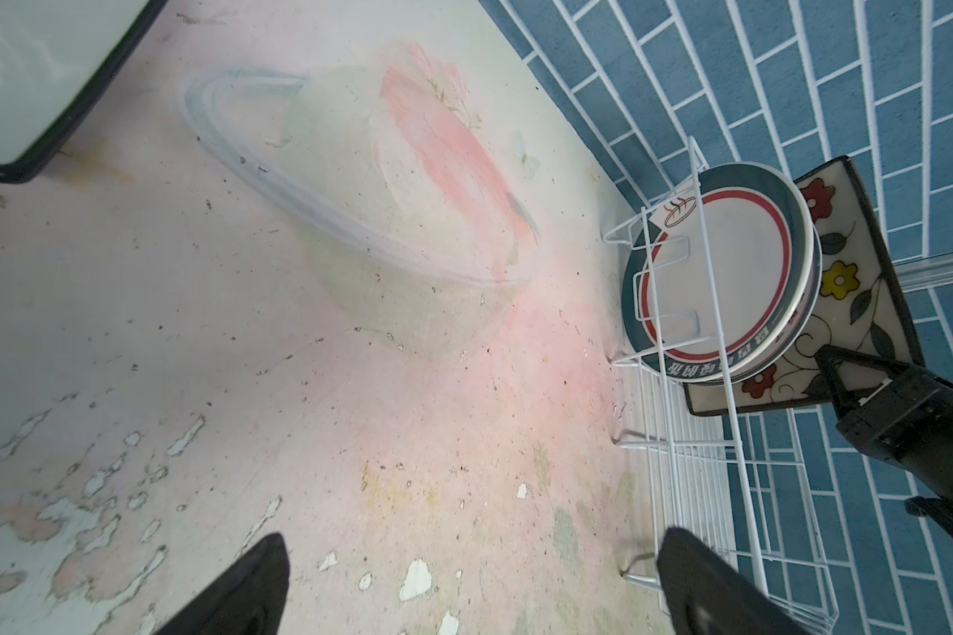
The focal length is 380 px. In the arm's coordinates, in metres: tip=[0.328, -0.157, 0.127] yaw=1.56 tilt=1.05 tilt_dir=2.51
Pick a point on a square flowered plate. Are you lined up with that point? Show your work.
Square flowered plate: pixel (843, 261)
Where the gripper would land if lowered vertically: (291, 499)
Offset right in the picture ≈ 0.368 m
Offset up in the picture ≈ 0.168 m
Picture right, in the arm's axes = (cos(yaw), sin(yaw)) = (cos(1.56), sin(1.56)) = (0.011, 1.000)
Picture up, in the arm's axes = (-sin(yaw), cos(yaw)) = (-1.000, 0.011)
Move = offset right · picture right + offset up · picture up = 0.368 · (0.011, 1.000) + 0.168 · (-1.000, 0.011) = (-0.164, 0.370) m
Goal = tip + move = (0.328, -0.157) + (-0.164, 0.370) = (0.164, 0.213) m
Length of the move = √((-0.164)² + 0.370²) = 0.405 m
Lined up (within 0.02 m)? 0.405 ≥ 0.02, so no
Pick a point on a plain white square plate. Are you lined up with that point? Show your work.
Plain white square plate: pixel (20, 44)
Where the gripper would land if lowered vertically: (291, 499)
Offset right in the picture ≈ -0.118 m
Offset up in the picture ≈ 0.151 m
Picture right, in the arm's axes = (cos(yaw), sin(yaw)) = (cos(1.56), sin(1.56)) = (0.011, 1.000)
Picture up, in the arm's axes = (-sin(yaw), cos(yaw)) = (-1.000, 0.011)
Move = offset right · picture right + offset up · picture up = -0.118 · (0.011, 1.000) + 0.151 · (-1.000, 0.011) = (-0.152, -0.116) m
Goal = tip + move = (0.328, -0.157) + (-0.152, -0.116) = (0.176, -0.273) m
Length of the move = √((-0.152)² + (-0.116)²) = 0.191 m
Lined up (within 0.02 m)? 0.191 ≥ 0.02, so no
